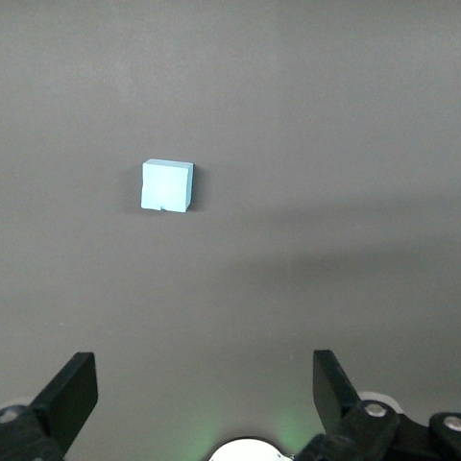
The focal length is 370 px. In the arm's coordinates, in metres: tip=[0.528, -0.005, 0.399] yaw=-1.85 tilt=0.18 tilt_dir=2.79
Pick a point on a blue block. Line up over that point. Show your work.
Blue block: pixel (167, 185)
Spot straight below the gripper: (225, 204)
Error right in the picture ≈ -0.075 m
Error up in the picture ≈ 0.037 m
Picture right, in the arm's axes = (cos(yaw), sin(yaw)) = (cos(-1.85), sin(-1.85)) = (-0.276, -0.961)
Picture up, in the arm's axes = (-sin(yaw), cos(yaw)) = (0.961, -0.276)
Move = error right × picture right + error up × picture up = -0.075 × (-0.276, -0.961) + 0.037 × (0.961, -0.276) = (0.056, 0.062) m
Goal = tip + move = (0.528, -0.005) + (0.056, 0.062) = (0.584, 0.057) m
Length of the move = √(0.056² + 0.062²) = 0.084 m
Already lined up (within 0.02 m)? 0.084 ≥ 0.02, so no
